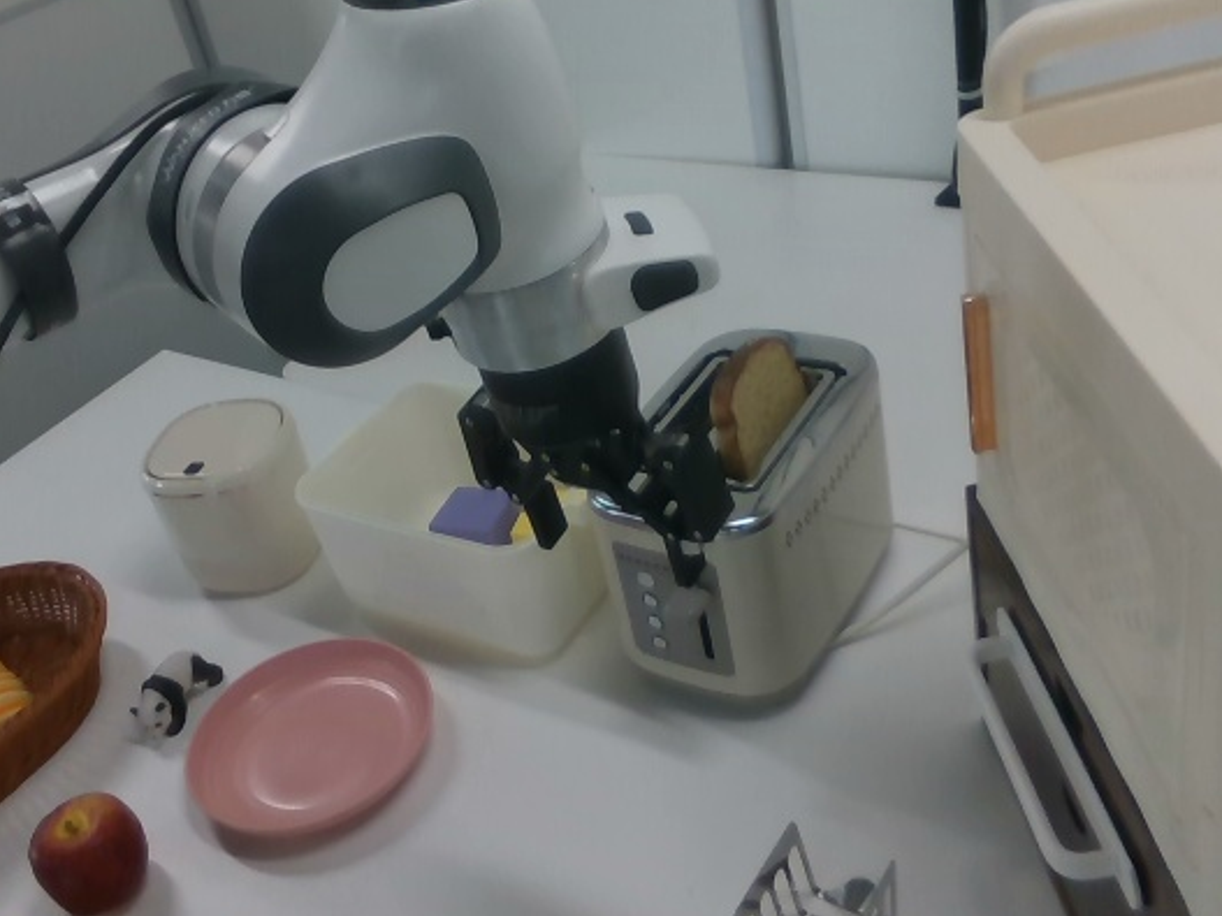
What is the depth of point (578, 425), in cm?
67.9
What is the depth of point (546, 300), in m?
0.626
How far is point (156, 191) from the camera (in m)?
0.605
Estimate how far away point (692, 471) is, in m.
0.690
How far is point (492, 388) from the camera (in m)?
0.682
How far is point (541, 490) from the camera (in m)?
0.791
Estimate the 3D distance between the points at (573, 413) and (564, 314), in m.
0.061
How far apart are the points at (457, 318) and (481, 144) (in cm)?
9.9
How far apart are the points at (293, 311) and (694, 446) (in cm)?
23.0
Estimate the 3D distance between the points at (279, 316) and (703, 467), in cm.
24.6
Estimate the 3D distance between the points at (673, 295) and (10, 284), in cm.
29.2
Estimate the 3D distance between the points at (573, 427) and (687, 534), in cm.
9.4
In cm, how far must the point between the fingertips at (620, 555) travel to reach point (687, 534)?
7.0
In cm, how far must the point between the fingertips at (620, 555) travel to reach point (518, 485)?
7.1
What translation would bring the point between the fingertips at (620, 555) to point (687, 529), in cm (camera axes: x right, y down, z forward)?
3.0, -1.9, -6.4
